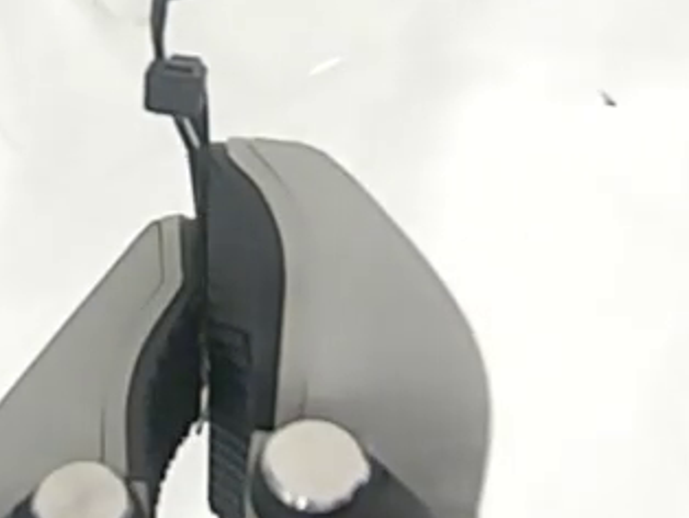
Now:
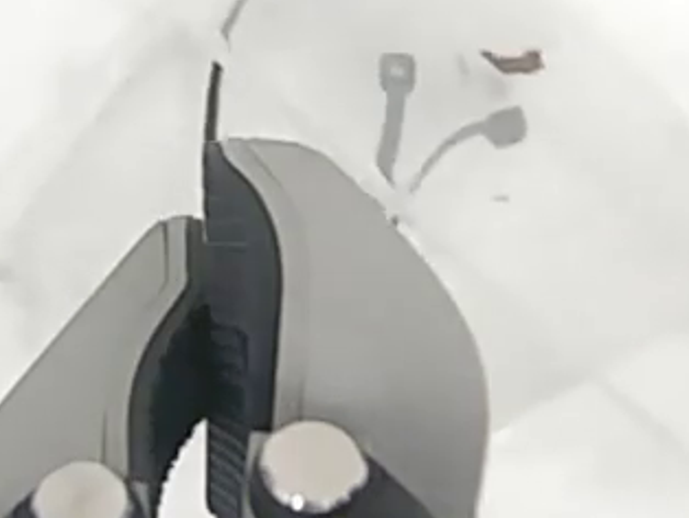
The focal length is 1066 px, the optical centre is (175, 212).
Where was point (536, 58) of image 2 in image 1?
out of view
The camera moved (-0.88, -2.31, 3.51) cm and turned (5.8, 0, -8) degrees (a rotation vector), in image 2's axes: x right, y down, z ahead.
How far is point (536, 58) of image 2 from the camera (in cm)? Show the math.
Same point in image 1: out of view, so can't triangulate
Depth ~ 13.6 cm
